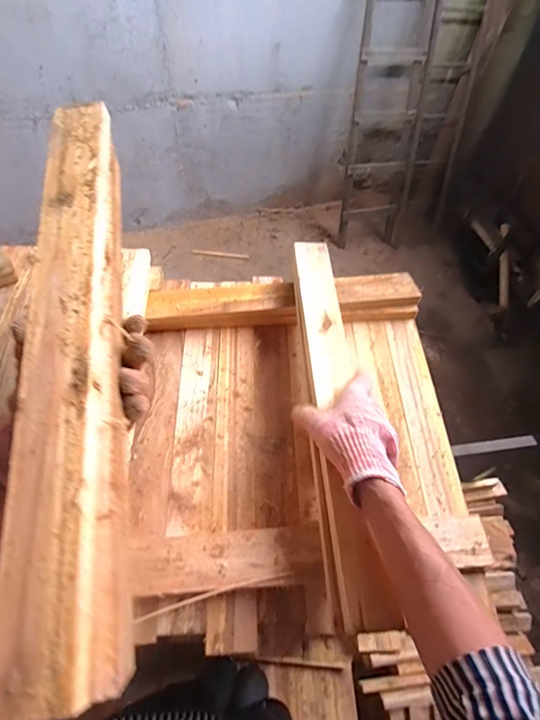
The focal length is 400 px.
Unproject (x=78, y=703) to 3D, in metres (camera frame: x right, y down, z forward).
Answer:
(-0.105, 0.187, 0.216)

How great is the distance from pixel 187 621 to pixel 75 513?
237 mm

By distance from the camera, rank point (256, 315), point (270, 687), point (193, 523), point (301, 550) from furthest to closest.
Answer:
point (270, 687), point (256, 315), point (193, 523), point (301, 550)

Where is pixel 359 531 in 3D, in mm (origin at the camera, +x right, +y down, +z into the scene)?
(88, 169, 390)

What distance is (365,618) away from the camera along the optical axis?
0.356 meters

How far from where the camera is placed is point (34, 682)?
0.219 m

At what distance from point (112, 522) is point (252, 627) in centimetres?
23.6

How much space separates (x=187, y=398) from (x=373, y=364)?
27.8cm

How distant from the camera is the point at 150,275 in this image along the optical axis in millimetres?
606

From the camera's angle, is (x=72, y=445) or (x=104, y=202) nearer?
(x=72, y=445)

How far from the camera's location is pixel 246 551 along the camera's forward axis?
0.412m

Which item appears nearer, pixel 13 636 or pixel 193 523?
pixel 13 636

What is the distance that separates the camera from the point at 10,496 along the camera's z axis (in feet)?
0.850

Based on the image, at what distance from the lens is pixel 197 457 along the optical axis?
50.3 centimetres

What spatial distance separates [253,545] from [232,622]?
8.1cm

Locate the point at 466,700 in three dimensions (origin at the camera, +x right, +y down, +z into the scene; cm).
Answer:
(13.0, 22.5, 26.2)

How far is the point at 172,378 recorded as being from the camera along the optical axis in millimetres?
562

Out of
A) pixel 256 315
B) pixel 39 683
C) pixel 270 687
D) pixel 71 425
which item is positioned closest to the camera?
pixel 39 683

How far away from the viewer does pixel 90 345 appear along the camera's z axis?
30.0 centimetres

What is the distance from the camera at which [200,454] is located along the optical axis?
1.658 feet

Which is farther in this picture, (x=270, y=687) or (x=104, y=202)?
(x=270, y=687)

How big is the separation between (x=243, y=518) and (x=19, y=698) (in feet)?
0.889
